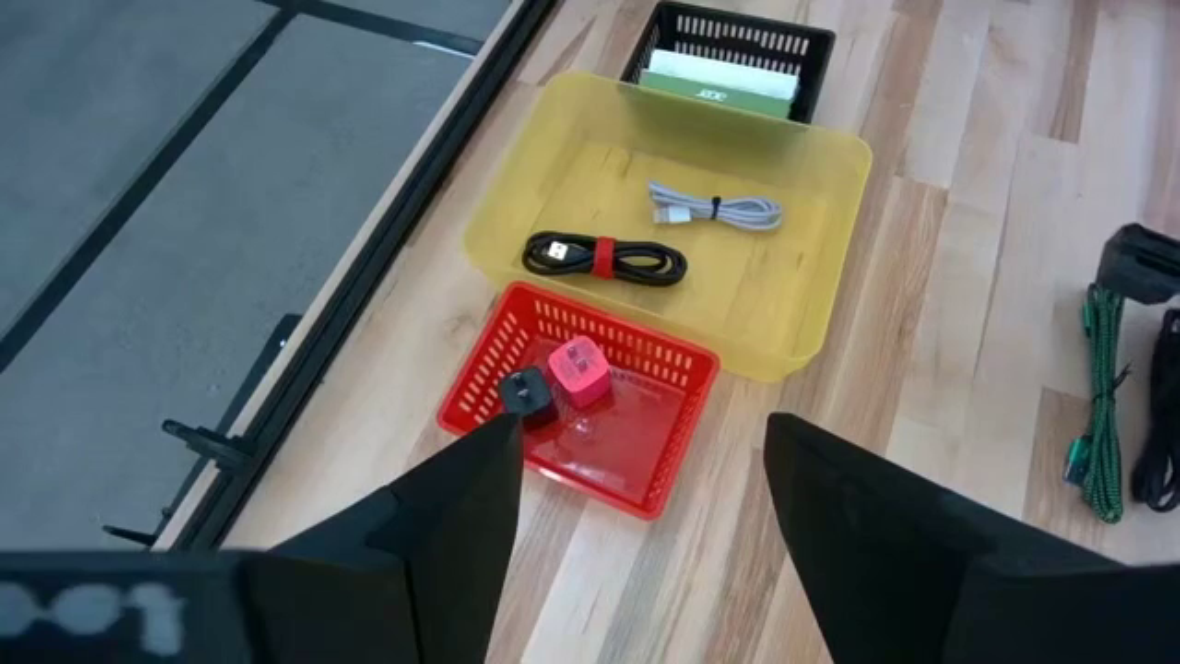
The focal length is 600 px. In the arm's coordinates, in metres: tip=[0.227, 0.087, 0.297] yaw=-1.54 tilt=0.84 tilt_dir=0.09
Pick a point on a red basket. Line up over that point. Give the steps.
Red basket: at (613, 449)
Going straight down, the gripper lands at: (643, 592)
Error right in the image ≈ -0.017 m
Error up in the image ≈ 0.093 m
Image right, in the arm's axes = (cos(yaw), sin(yaw)) = (cos(-1.54), sin(-1.54)) = (0.031, -1.000)
Image up, in the arm's axes = (-sin(yaw), cos(yaw)) = (1.000, 0.031)
Move = error right × image right + error up × image up = -0.017 × (0.031, -1.000) + 0.093 × (1.000, 0.031) = (0.092, 0.020) m
Goal = tip + move = (0.227, 0.087) + (0.092, 0.020) = (0.319, 0.107) m
Distance to move = √(0.092² + 0.020²) = 0.094 m
Lined up to begin with (within 0.02 m)? 0.094 ≥ 0.02, so no
